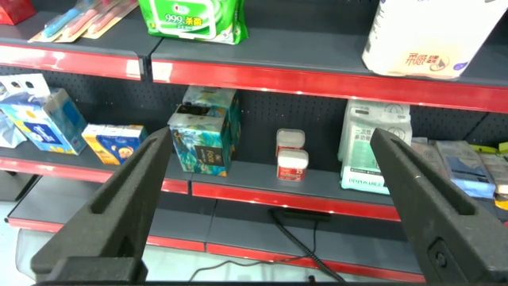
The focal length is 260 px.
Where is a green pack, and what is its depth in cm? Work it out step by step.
Position in the image: (203, 20)
Edge pixels: (146, 22), (244, 22)
Size in pixels = 244 − 146 = 98 px
Actual size ≈ 17.8 cm
Distance = focal length × actual size / size in pixels = 260 × 17.8 / 98 = 47.2 cm
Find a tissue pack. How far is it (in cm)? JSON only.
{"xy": [113, 140], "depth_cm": 67.2}
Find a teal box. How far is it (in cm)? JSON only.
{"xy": [200, 129], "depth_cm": 61.6}
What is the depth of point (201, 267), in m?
0.988
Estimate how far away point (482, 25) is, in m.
0.354
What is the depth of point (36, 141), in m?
0.753
